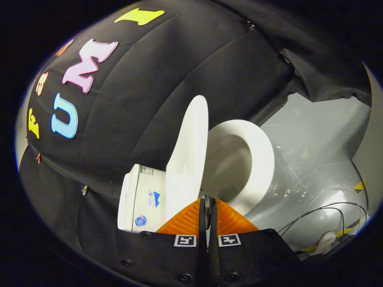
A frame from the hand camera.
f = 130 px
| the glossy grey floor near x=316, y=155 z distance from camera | 441 mm |
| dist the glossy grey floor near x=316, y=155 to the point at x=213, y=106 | 695 mm |
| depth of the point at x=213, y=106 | 724 mm |
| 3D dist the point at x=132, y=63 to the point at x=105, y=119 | 393 mm |
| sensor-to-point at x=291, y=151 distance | 604 mm |
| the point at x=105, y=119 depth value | 626 mm |
